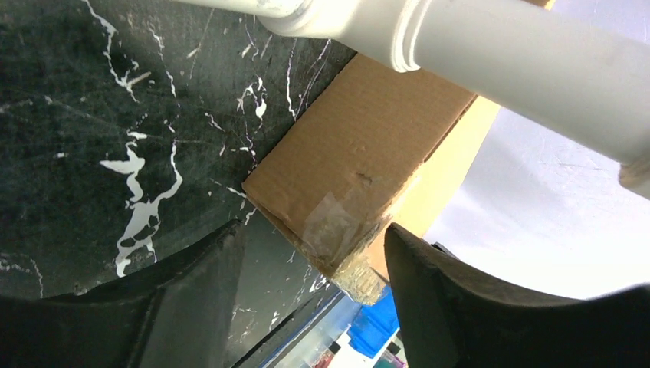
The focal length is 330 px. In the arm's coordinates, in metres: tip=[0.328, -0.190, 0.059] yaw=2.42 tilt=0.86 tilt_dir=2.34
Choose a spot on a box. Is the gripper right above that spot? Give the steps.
Box: at (364, 169)
Where the gripper would land: (252, 179)
Gap right in the image ≈ 0.029 m
Gap up in the image ≈ 0.017 m
Image right, in the arm's axes = (cos(yaw), sin(yaw)) = (cos(2.42), sin(2.42)) = (-0.751, 0.661)
Image up, in the arm's axes = (-sin(yaw), cos(yaw)) = (-0.661, -0.751)
Move = gap right · image right + gap up · image up = 0.029 · (-0.751, 0.661) + 0.017 · (-0.661, -0.751) = (-0.033, 0.006) m
Goal = tip + move = (0.328, -0.190) + (-0.033, 0.006) = (0.295, -0.184) m
Length of the move = √((-0.033)² + 0.006²) = 0.034 m
Lined up (within 0.02 m)? 0.034 ≥ 0.02, so no
